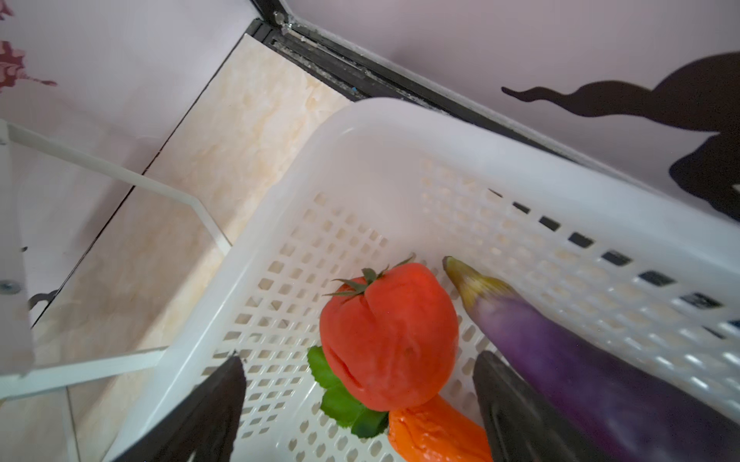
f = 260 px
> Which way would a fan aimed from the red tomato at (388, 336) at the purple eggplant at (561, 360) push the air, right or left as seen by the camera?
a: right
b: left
a: right
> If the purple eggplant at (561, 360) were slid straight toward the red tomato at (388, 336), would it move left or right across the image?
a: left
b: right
a: left
